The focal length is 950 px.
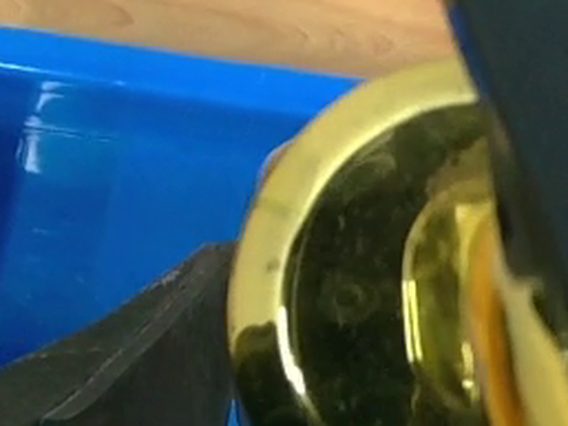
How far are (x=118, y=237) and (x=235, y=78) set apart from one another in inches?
3.74

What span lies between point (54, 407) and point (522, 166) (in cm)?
4.7

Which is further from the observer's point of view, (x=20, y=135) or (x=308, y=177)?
(x=20, y=135)

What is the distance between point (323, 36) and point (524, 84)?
0.290m

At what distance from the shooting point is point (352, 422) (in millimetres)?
109

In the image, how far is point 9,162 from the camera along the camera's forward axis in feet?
1.112

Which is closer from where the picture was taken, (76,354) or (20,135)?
(76,354)

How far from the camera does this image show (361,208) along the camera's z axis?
0.111 meters

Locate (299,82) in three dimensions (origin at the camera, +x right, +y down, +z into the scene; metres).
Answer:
(0.005, -0.036, 0.266)

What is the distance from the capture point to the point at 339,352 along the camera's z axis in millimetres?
111

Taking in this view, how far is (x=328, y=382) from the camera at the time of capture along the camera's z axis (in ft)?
0.363

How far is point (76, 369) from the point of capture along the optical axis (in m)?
0.101

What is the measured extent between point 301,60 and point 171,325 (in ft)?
0.822

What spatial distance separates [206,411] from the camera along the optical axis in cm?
12.3

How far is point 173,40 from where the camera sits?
352 mm

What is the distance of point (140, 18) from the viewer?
353 millimetres

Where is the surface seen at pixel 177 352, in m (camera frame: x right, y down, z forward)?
(-0.011, 0.015, 0.112)

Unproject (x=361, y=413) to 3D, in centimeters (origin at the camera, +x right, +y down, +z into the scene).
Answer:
(0.9, 2.3, 10.9)

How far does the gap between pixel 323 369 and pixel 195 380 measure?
1.6 cm

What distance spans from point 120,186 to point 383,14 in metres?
0.114
